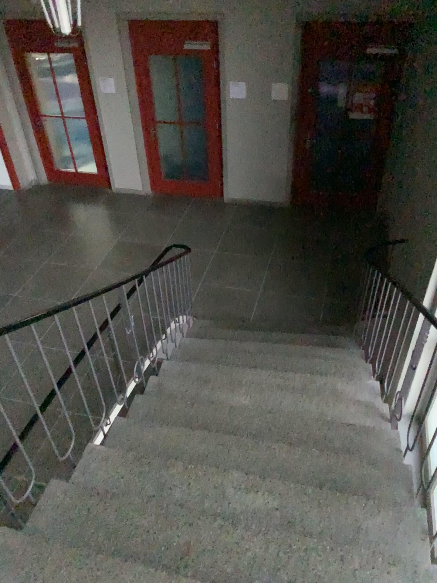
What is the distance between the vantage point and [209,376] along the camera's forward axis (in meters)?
3.54

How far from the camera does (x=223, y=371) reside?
143 inches

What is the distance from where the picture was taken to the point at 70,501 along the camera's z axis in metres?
2.02

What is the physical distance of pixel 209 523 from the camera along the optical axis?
197 cm

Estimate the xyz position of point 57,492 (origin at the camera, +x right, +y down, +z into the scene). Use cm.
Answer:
(-69, 89, 208)

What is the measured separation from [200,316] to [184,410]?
6.43 feet

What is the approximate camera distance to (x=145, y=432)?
8.73 feet

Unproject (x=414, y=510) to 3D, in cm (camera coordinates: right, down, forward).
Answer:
(89, 102, 219)

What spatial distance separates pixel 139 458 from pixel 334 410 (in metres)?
1.32

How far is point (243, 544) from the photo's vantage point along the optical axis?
1867 mm

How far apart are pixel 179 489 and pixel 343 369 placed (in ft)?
6.56

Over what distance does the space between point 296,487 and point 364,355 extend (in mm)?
2066

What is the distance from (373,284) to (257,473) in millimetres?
2448

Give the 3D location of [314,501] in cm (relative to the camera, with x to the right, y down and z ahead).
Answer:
(43, 96, 215)

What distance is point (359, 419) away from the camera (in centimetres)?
297

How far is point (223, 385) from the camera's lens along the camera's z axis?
3385 mm

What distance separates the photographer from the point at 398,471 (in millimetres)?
2441
